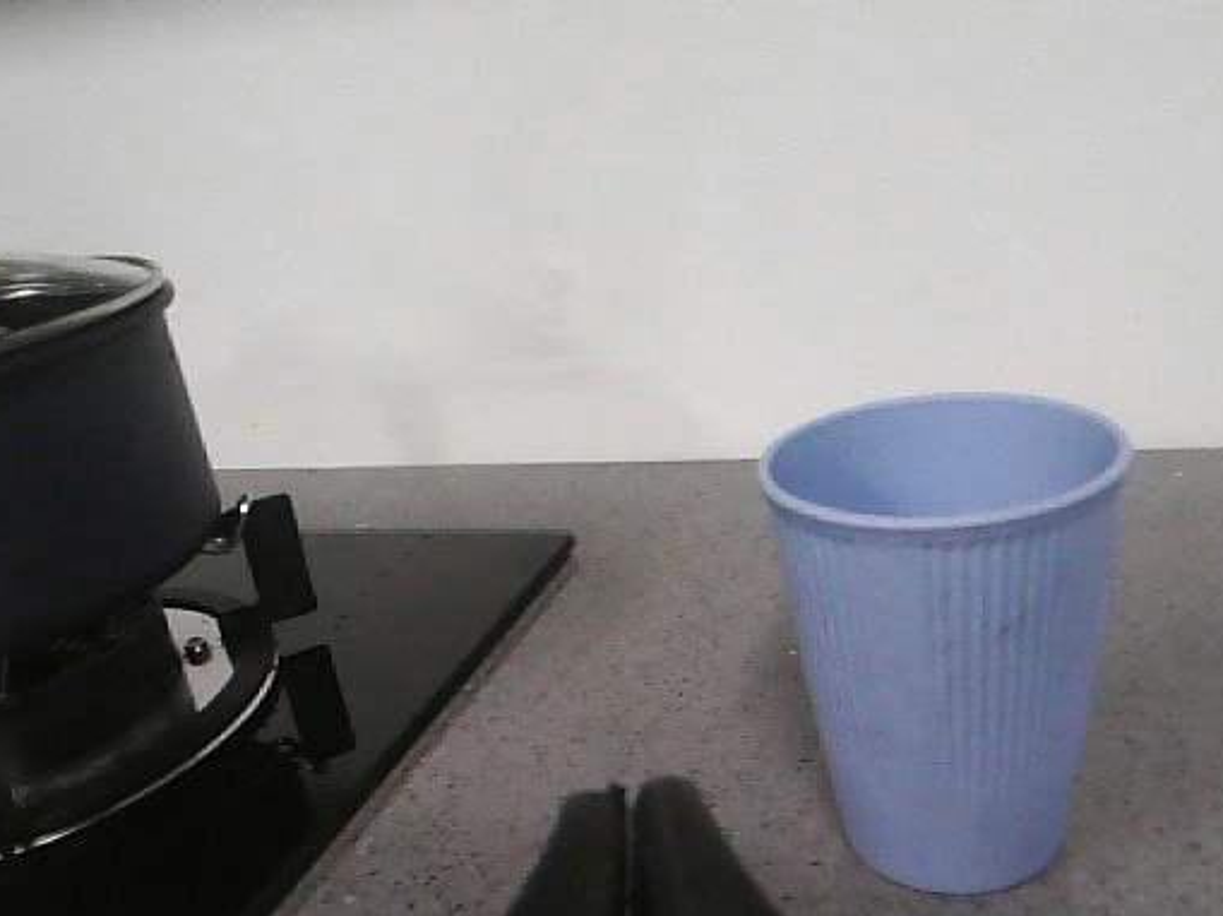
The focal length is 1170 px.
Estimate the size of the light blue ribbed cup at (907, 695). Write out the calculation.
Physical size ≈ 12.1 cm
Edge pixels: (880, 870), (956, 395)
Size in pixels = √((956 - 880)² + (870 - 395)²) = 481 px
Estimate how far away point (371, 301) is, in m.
0.61
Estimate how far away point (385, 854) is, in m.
0.34
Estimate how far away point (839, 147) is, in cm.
52.9
